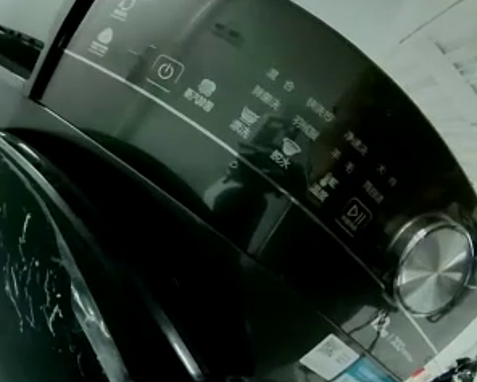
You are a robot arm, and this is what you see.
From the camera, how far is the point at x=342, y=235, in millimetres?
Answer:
147 mm
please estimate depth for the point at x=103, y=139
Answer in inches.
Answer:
5.8 in
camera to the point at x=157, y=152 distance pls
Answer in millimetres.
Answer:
146 mm
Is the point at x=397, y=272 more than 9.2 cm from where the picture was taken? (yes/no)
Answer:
Yes
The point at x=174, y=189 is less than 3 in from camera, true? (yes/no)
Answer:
No
